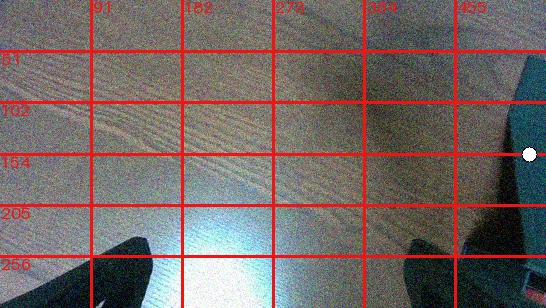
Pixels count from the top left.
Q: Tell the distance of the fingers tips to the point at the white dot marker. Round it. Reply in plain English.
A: Around 35 cm to the point at the white dot marker.
